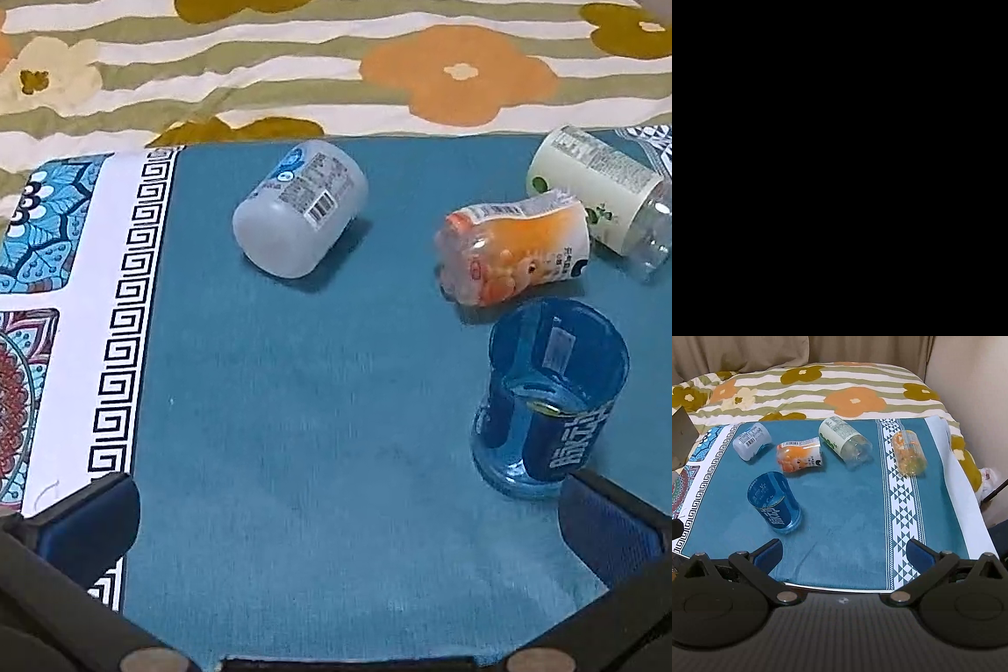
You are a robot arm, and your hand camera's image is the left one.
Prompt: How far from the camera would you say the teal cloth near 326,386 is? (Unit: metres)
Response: 0.376 metres

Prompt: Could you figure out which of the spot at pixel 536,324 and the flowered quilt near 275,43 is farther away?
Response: the flowered quilt near 275,43

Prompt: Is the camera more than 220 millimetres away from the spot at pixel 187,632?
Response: yes

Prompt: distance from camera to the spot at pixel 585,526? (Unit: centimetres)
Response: 12.4 centimetres

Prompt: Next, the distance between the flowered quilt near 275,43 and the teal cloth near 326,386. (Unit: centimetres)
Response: 78.8 centimetres

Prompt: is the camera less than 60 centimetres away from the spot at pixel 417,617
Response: yes

